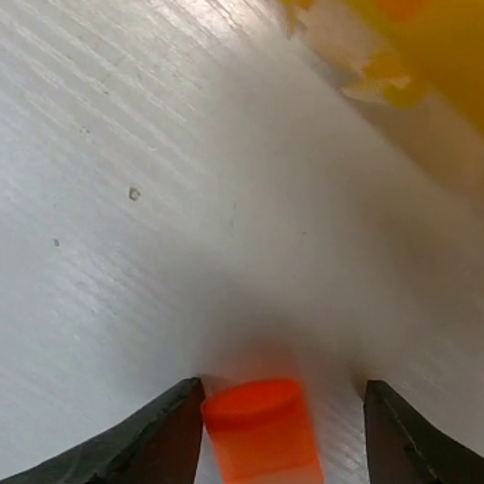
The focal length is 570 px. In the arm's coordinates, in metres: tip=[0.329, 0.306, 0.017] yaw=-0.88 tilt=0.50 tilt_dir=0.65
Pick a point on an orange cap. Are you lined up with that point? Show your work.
Orange cap: pixel (257, 421)
Where the gripper would land: (281, 392)
Gap right in the image ≈ -0.007 m
Gap up in the image ≈ -0.005 m
Image right, in the arm's axes = (cos(yaw), sin(yaw)) = (cos(-0.88), sin(-0.88)) = (0.637, -0.771)
Image up, in the arm's axes = (-sin(yaw), cos(yaw)) = (0.771, 0.637)
Move = gap right · image right + gap up · image up = -0.007 · (0.637, -0.771) + (-0.005) · (0.771, 0.637) = (-0.008, 0.002) m
New position = tip + move = (0.329, 0.306) + (-0.008, 0.002) = (0.321, 0.308) m
Distance to move = √((-0.008)² + 0.002²) = 0.008 m
Lined up (within 0.02 m)? 0.008 < 0.02, so yes
